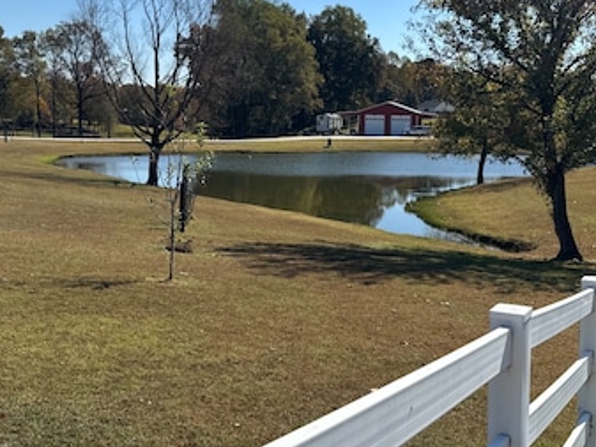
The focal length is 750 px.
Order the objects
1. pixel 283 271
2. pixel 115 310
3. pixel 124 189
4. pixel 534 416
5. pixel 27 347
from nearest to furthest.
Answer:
pixel 534 416 < pixel 27 347 < pixel 115 310 < pixel 283 271 < pixel 124 189

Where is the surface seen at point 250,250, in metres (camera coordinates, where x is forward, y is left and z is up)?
(14.95, 0.92, -0.51)

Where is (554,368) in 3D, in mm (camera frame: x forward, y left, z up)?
(7316, -2549, -1440)

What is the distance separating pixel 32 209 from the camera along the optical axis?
1876cm

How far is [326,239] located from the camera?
61.6ft

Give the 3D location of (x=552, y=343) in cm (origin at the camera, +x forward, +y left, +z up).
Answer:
(836, -290, -137)

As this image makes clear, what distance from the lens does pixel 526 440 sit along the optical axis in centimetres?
307

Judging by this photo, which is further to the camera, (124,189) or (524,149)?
(124,189)

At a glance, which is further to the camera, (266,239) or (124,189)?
(124,189)

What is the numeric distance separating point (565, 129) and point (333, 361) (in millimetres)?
12074

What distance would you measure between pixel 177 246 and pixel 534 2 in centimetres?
986

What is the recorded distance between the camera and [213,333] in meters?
7.60

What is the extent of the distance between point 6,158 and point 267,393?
41.5m

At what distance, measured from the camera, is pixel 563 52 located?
17.1 metres

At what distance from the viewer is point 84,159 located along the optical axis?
184 ft

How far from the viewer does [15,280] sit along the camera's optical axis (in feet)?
29.9

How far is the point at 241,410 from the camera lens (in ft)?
18.2

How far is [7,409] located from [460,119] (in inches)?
585

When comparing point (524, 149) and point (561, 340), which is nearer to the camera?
point (561, 340)

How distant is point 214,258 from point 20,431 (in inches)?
323

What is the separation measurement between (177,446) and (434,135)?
15.8m

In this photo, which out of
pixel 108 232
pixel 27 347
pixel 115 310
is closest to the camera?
pixel 27 347

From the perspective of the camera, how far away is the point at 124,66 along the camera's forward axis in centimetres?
3440
